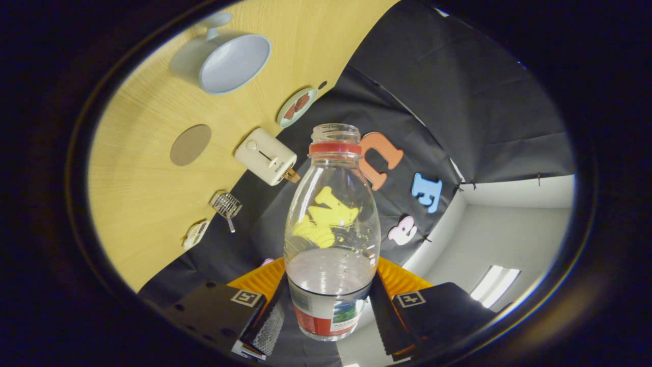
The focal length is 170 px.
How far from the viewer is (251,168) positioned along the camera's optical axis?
424mm

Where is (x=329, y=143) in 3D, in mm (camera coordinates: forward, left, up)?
(89, 0, 29)

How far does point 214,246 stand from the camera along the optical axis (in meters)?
0.769

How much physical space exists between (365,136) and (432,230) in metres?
1.105

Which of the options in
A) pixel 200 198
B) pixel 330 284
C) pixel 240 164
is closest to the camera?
pixel 330 284

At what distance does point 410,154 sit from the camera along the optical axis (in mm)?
1001

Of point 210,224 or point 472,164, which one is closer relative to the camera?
point 210,224

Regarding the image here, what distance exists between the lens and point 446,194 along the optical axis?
1203 mm

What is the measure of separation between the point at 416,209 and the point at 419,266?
1.066 metres

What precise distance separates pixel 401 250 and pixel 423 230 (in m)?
0.267

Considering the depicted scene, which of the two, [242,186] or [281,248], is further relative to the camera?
[281,248]

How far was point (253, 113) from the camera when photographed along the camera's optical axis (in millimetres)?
319

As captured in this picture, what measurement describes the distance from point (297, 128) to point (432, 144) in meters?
0.975

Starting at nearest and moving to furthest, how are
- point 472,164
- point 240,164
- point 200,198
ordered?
point 200,198
point 240,164
point 472,164

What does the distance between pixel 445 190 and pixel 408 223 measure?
1.628 ft

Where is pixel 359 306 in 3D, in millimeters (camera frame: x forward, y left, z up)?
(88, -20, -93)

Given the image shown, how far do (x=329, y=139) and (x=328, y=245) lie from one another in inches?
2.64

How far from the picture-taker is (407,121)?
37.09 inches

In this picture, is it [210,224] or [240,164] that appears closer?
[240,164]

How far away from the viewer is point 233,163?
17.85 inches

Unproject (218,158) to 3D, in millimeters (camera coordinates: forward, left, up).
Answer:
(334, 274, 89)

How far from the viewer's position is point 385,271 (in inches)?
3.81

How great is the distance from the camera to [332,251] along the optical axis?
83 mm
